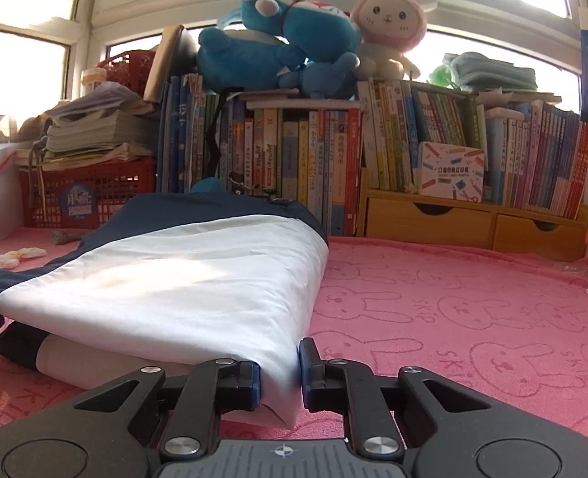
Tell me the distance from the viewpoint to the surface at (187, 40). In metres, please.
Estimated at 0.533 m.
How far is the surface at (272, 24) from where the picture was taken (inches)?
It's 20.7 in away.
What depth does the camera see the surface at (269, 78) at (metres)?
Depth: 0.549 m.
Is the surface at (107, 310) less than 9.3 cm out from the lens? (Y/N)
N.
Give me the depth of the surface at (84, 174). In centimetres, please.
That's 54.8 cm.
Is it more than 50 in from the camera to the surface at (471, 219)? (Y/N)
N.
